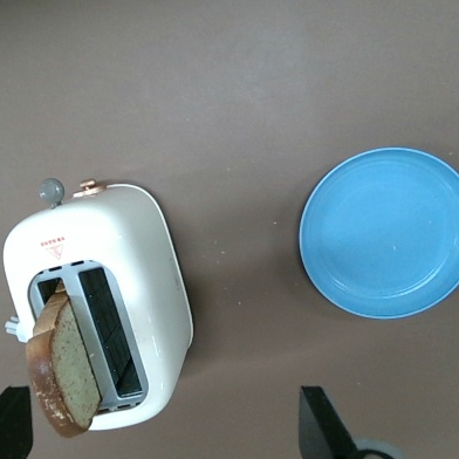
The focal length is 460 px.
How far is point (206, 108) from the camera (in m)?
0.529
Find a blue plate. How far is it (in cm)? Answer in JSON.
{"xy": [391, 232], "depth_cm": 53.0}
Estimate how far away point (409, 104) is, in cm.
50.6
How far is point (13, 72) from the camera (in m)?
0.545
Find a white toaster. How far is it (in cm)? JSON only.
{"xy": [139, 278], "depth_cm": 41.6}
